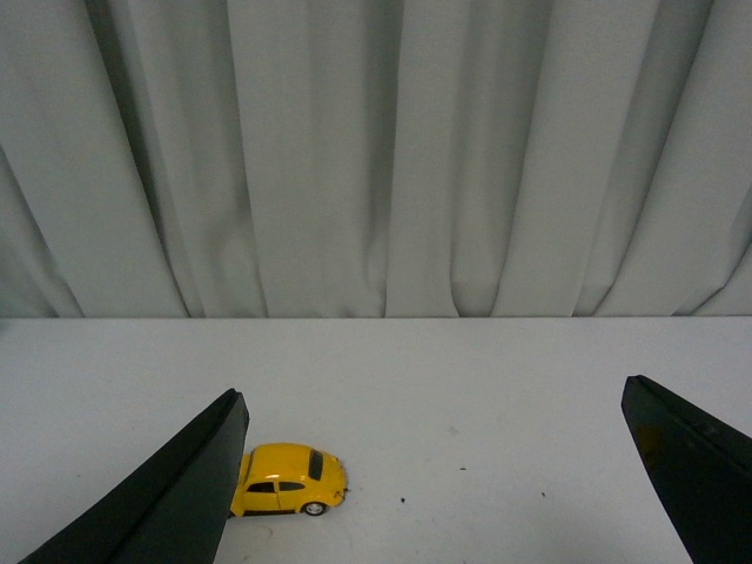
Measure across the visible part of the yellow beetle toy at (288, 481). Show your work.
Physical size: about 4.9 cm
Edge pixels: (288, 443), (289, 512)
Size in the image = sqrt((289 - 288)^2 + (512 - 443)^2) = 69 px
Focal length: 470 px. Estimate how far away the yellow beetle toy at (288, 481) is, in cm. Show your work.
Depth = focal length * physical size / size in the image = 470 * 4.9 / 69 = 33.4 cm
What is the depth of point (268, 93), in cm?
40.7
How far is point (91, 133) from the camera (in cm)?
43.4
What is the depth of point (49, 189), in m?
0.470
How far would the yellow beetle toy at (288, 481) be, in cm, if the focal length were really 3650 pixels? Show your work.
Depth = focal length * physical size / size in the image = 3650 * 4.9 / 69 = 259.2 cm
